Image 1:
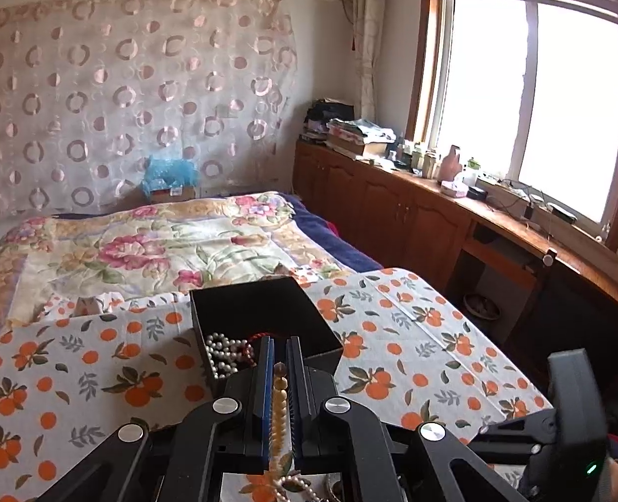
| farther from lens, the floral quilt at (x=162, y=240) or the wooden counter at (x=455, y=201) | wooden counter |
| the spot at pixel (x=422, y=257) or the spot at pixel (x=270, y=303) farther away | spot at pixel (x=422, y=257) |
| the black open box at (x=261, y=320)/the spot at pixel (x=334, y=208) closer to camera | black open box at (x=261, y=320) |
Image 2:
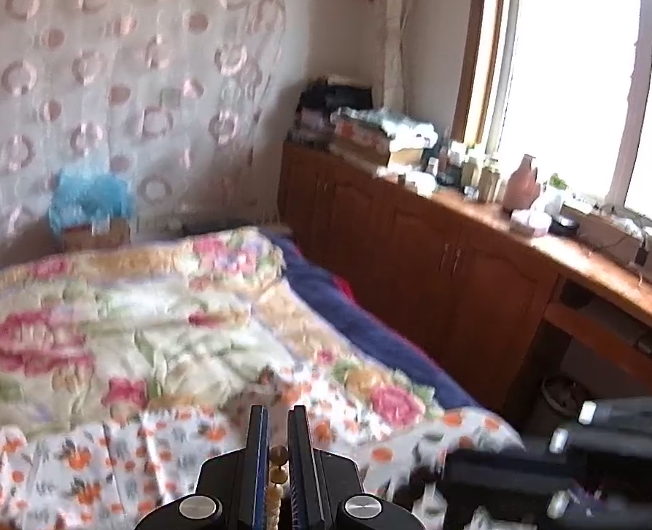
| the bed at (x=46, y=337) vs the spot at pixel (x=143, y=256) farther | spot at pixel (x=143, y=256) |
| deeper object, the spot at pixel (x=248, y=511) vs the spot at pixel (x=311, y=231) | spot at pixel (x=311, y=231) |
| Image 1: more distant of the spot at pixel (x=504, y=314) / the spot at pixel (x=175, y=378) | spot at pixel (x=504, y=314) |
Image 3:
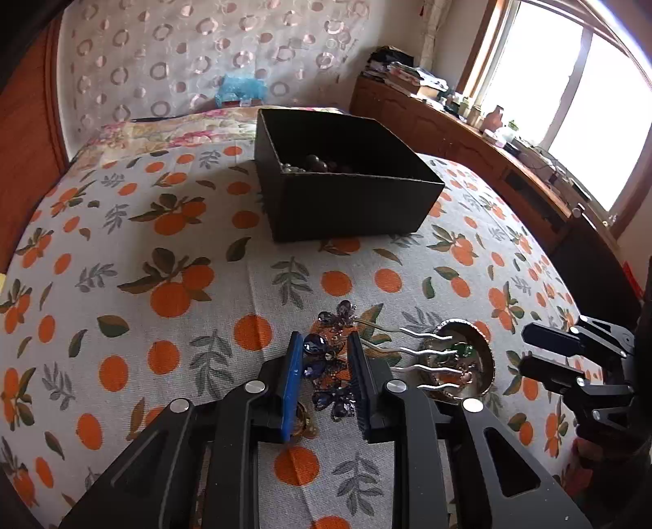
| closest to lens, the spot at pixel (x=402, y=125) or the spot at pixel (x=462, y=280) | spot at pixel (x=462, y=280) |
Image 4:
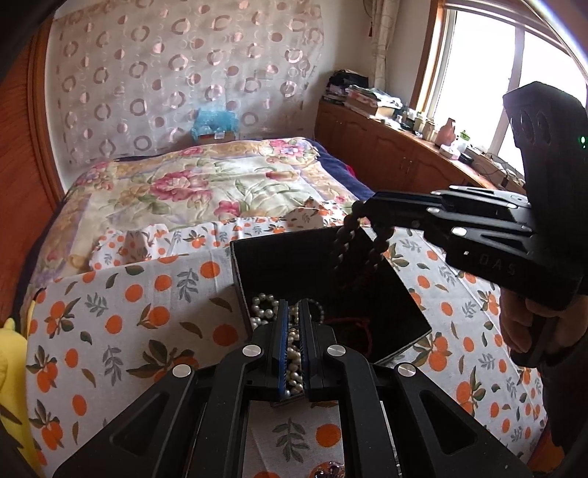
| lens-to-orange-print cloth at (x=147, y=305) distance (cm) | 18 |
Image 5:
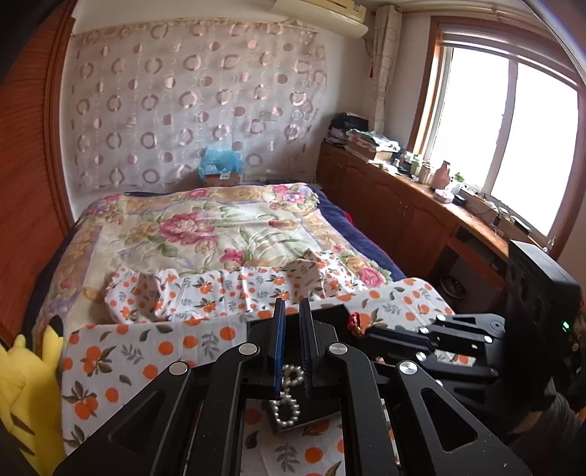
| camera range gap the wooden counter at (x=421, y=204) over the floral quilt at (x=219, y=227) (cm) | 27 |
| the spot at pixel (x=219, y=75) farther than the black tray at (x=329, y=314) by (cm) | 105 |
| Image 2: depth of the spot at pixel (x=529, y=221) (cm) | 135 |
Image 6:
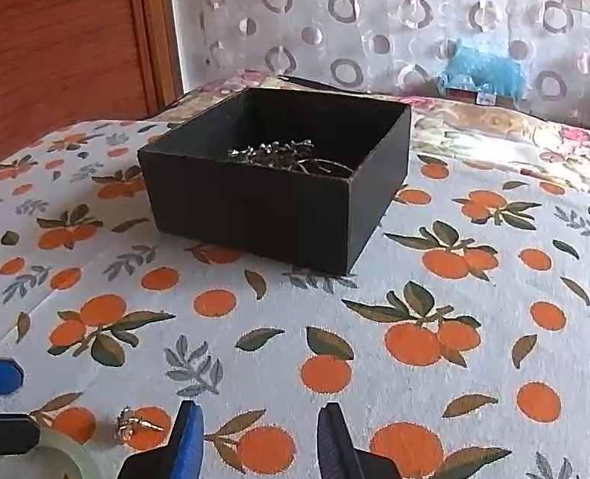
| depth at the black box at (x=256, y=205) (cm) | 24 |
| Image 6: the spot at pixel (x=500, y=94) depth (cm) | 176 |
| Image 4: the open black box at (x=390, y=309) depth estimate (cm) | 18 |
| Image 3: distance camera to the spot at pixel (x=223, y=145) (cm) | 24 |
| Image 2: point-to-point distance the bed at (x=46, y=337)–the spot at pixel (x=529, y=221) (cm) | 142 |
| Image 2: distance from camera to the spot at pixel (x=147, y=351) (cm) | 91 |
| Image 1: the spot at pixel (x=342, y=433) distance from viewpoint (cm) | 7 |
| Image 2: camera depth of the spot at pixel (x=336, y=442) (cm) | 74 |
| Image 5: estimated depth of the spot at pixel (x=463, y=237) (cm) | 105 |
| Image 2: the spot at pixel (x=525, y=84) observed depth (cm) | 175 |
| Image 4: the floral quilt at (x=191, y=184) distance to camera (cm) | 85 |
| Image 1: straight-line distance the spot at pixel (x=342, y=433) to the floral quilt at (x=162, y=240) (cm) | 116 |
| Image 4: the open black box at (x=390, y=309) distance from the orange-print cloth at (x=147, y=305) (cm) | 23 |
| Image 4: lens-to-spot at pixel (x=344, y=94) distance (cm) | 158 |
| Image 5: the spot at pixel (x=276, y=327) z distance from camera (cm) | 10 |
